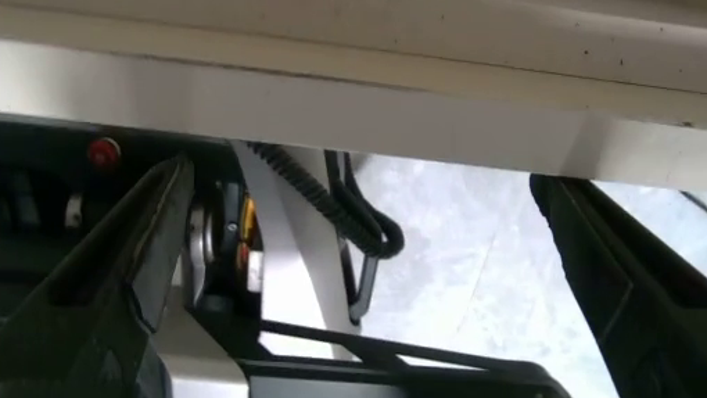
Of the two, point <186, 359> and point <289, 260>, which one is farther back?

point <289, 260>

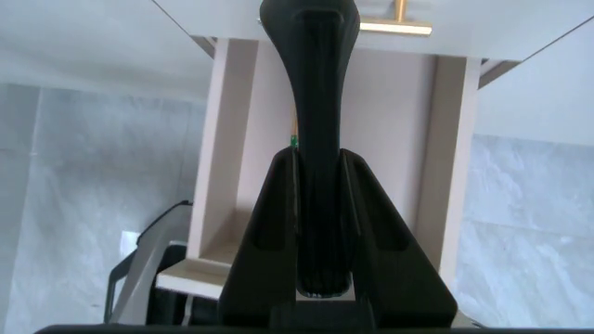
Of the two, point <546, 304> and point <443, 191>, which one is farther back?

point <546, 304>

